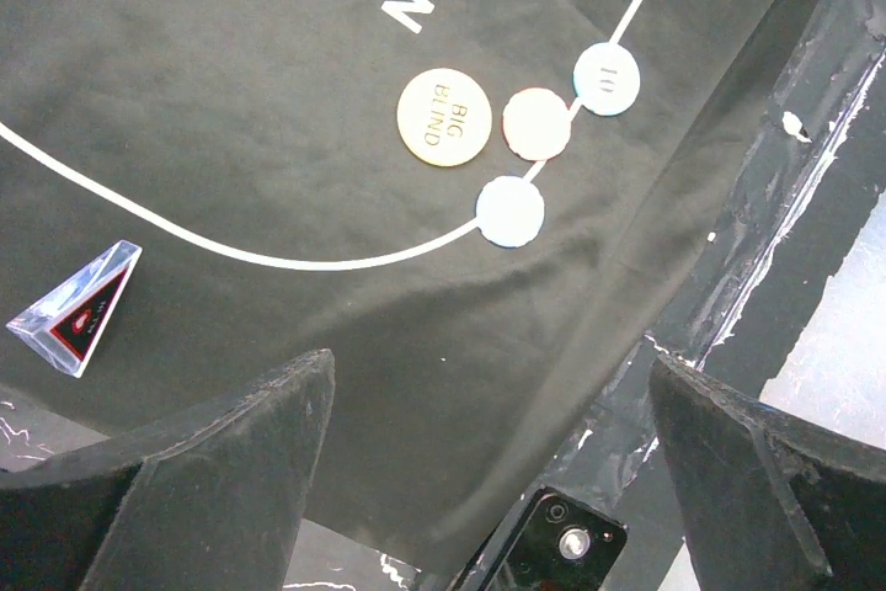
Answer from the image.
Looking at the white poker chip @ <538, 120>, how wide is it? approx. 39 mm
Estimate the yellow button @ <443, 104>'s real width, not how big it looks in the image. approx. 50 mm
